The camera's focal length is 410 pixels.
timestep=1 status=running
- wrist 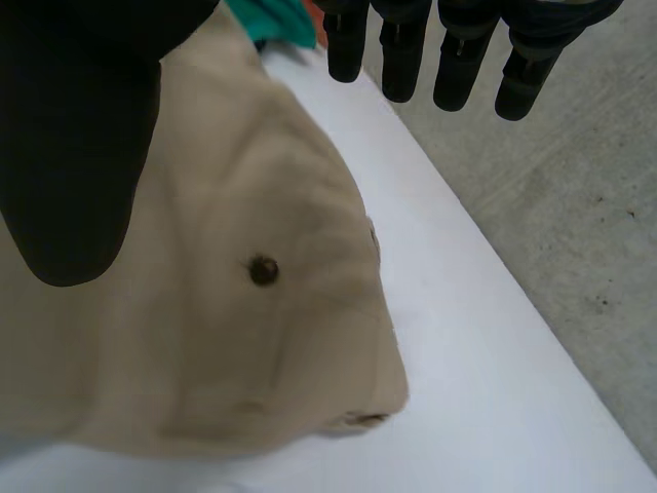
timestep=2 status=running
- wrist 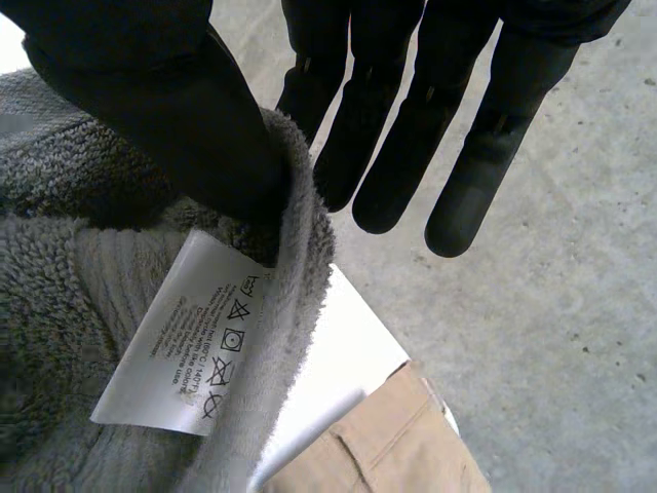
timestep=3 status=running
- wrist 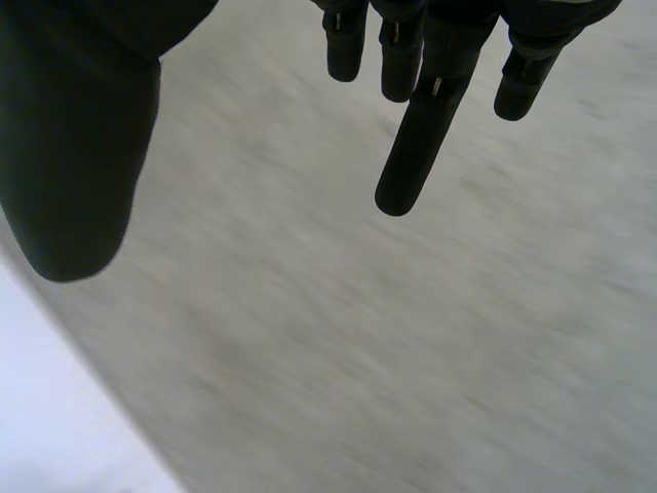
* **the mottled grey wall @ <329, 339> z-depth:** 58.7cm
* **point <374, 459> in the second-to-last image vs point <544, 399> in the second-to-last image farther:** point <544, 399> in the second-to-last image
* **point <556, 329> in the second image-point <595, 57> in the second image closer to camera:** point <595, 57> in the second image
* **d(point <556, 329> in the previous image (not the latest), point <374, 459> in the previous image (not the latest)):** 39.3cm
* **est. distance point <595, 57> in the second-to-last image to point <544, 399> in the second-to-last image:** 45.3cm
